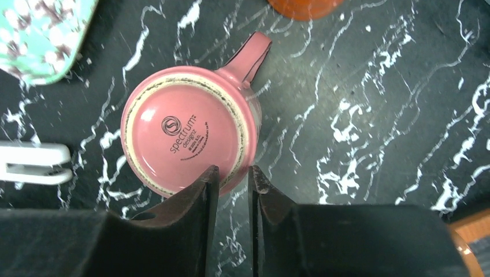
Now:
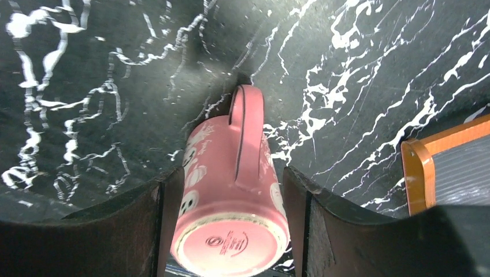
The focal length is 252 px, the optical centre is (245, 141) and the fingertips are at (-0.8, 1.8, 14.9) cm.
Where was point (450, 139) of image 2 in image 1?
[484, 224]
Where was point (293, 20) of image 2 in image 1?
[298, 123]
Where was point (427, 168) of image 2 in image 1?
[471, 262]
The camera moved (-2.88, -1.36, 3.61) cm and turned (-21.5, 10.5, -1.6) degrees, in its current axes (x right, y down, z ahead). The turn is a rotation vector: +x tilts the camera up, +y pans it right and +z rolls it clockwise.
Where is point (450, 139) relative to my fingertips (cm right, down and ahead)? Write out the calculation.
Match in image 1: (484, 224)
Lens distortion: small
Without the rotation = (484, 224) rotated by (21.5, -10.5, 1.6) degrees = (399, 127)
Disparity in x = 399 - 450 = -51 px
Pixels from centre = 399 - 245 = 154 px
Depth = (focal length * move right - pixels from centre * move ahead) / disparity = (252 * (-2.88) - 154 * 3.61) / (-51) = (-725.76 - 555.94) / (-51) = -1281.7 / (-51) = 25.1 cm
Right of the camera: about 20.8 cm
Down from the camera: about -0.1 cm
Offset = (right, down, depth) - fingertips = (20.8, -0.1, 25.1) - (-0.8, 1.8, 14.9) = (21.6, -1.9, 10.2) cm
If I closed now, would that point be between the fingertips? no
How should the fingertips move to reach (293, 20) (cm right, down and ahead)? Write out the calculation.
Match in image 1: (298, 123)
Lens distortion: small
Without the rotation = (298, 123) rotated by (21.5, -10.5, 1.6) degrees = (255, 23)
Disparity in x = 255 - 293 = -38 px
Pixels from centre = 255 - 245 = 10 px
Depth = (focal length * move right - pixels from centre * move ahead) / disparity = (252 * (-2.88) - 10 * 3.61) / (-38) = (-725.76 - 36.1) / (-38) = -761.86 / (-38) = 20.0 cm
Right of the camera = (x - centre x) * depth / focal length = (293 - 245) * 20.0 / 252 = 3.8 cm
Down from the camera = (y - centre y) * depth / focal length = (20 - 141) * 20.0 / 252 = -9.6 cm
Offset = (right, down, depth) - fingertips = (3.8, -9.6, 20.0) - (-0.8, 1.8, 14.9) = (4.6, -11.4, 5.1) cm
If I closed now, would that point be between the fingertips? no
